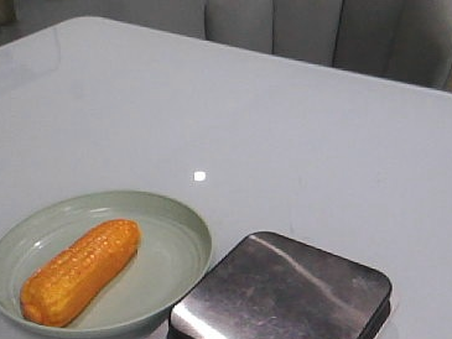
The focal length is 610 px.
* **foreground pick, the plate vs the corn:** corn
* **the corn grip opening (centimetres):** 4.5
